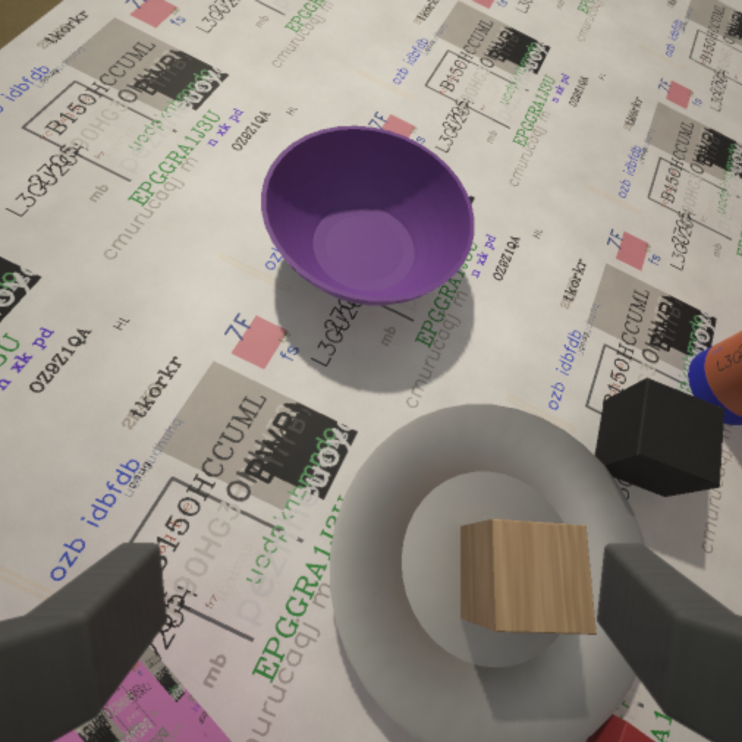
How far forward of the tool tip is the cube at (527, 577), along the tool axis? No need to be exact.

Approximately 10 centimetres.

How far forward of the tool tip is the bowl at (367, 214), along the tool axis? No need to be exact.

Approximately 25 centimetres.

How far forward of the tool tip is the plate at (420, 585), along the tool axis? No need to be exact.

Approximately 13 centimetres.

